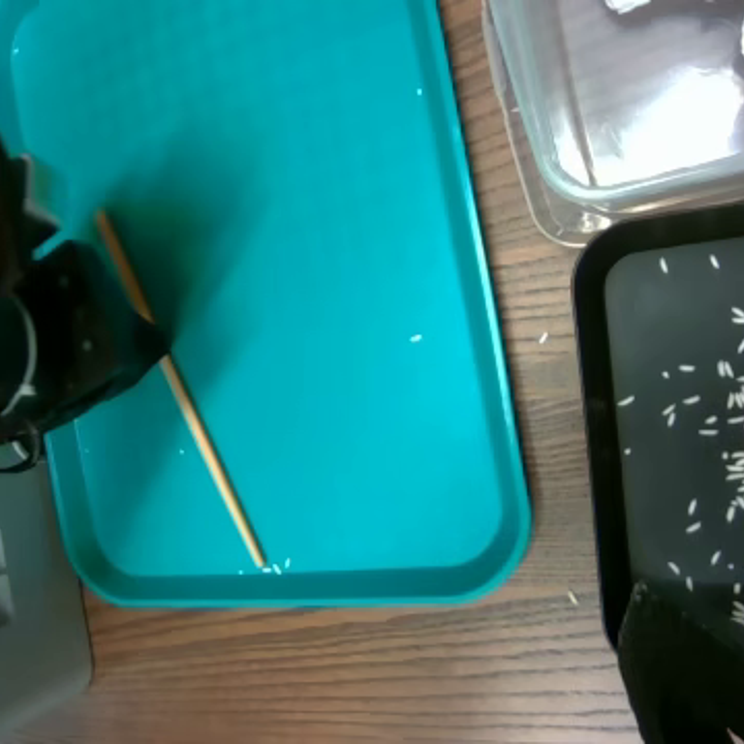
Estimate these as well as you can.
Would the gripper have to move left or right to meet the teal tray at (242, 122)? left
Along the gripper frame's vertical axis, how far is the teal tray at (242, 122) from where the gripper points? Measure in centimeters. up: 4.1
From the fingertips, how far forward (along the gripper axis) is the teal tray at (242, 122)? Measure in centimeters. 32.2
